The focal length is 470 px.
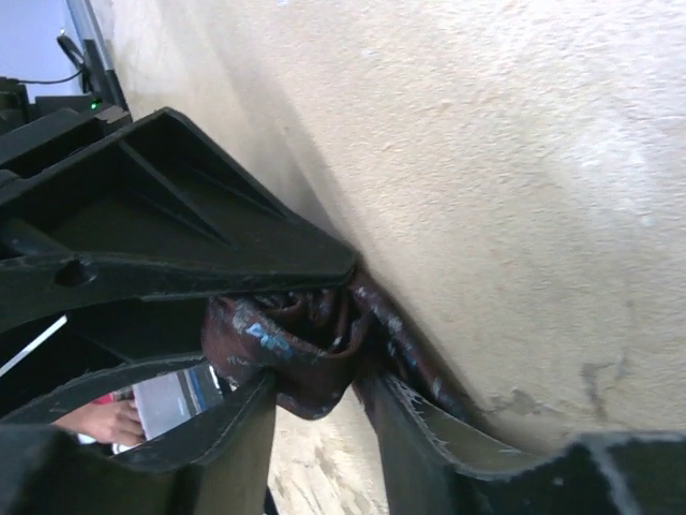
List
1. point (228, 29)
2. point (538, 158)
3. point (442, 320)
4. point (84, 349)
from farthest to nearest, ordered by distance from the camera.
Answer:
point (228, 29)
point (84, 349)
point (442, 320)
point (538, 158)

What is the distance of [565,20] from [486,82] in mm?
20

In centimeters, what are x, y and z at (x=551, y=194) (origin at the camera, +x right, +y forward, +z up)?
(4.2, 9.5, 1.3)

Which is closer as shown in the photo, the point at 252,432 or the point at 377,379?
the point at 252,432

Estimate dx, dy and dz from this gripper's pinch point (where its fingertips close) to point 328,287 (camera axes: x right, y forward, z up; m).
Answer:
(0.002, 0.001, 0.029)

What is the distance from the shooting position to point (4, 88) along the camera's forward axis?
41.2 cm

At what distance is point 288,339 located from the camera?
13.3 cm

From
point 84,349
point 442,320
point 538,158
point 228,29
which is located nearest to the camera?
point 538,158

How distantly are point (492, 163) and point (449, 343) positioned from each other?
5.1 cm

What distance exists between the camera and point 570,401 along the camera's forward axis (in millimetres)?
101

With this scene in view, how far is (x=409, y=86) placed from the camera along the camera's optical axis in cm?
12.2

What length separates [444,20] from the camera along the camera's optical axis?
0.109 m

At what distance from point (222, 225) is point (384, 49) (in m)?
0.069

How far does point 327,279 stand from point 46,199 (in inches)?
3.17

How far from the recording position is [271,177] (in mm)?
202

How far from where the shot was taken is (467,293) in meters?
0.120

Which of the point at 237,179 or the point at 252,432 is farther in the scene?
the point at 237,179

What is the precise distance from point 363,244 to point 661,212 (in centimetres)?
8.8

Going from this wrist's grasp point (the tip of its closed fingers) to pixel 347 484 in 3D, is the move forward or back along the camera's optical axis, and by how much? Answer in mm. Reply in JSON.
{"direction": "forward", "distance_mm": 55}

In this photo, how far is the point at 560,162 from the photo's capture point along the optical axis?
92mm

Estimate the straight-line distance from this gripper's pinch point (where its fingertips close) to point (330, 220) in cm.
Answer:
5.6

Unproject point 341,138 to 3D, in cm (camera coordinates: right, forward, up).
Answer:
(-0.1, 15.3, 3.9)

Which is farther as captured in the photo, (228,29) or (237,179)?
(228,29)

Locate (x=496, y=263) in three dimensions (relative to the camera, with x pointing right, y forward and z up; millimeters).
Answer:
(36, 110, -1)

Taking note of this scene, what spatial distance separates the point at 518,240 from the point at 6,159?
5.26 inches

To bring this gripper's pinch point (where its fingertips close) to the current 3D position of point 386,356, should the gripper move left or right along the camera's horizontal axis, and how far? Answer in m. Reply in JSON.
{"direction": "right", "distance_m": 0.020}

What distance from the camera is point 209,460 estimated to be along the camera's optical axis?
6.9 centimetres
